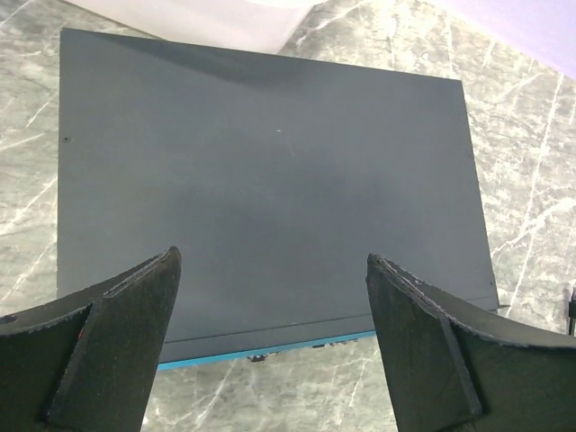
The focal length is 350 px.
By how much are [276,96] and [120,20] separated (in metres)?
0.175

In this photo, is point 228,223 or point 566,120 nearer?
point 228,223

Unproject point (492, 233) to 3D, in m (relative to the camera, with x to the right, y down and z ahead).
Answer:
(0.281, 0.021, 0.477)

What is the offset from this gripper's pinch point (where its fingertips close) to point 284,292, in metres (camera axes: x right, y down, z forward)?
(0.004, 0.050, 0.175)

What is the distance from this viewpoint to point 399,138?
0.396 m

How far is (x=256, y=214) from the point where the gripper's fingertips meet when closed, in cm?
18.1

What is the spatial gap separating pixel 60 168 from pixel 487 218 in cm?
49.9

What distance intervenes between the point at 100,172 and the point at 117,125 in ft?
0.143

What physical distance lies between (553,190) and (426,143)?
27.9cm

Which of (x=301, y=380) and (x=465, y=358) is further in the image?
(x=301, y=380)

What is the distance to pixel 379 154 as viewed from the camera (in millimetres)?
384

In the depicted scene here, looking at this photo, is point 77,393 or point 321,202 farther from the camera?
point 321,202

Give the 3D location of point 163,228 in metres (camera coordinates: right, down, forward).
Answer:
(-0.105, 0.008, 0.299)

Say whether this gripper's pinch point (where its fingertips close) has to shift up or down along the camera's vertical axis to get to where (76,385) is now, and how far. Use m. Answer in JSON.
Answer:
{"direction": "down", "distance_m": 0.019}

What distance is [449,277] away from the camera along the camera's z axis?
38.7 cm

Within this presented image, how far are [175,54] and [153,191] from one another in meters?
0.132

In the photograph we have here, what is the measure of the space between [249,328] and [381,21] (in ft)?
1.416

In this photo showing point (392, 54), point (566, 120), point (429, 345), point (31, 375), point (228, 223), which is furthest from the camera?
point (566, 120)

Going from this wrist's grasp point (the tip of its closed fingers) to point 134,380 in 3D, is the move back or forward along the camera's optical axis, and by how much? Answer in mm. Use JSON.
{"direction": "back", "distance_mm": 43}

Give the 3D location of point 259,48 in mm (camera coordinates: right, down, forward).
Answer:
(-29, -180, 371)

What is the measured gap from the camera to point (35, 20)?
0.332 meters

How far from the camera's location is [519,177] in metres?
0.513

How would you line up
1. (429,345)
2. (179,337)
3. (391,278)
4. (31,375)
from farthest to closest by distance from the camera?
1. (179,337)
2. (391,278)
3. (429,345)
4. (31,375)

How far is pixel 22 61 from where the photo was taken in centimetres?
32.2

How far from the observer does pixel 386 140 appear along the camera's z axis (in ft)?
1.280

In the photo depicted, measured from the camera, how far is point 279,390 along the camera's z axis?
0.350 metres

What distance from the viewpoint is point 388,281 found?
0.388 feet
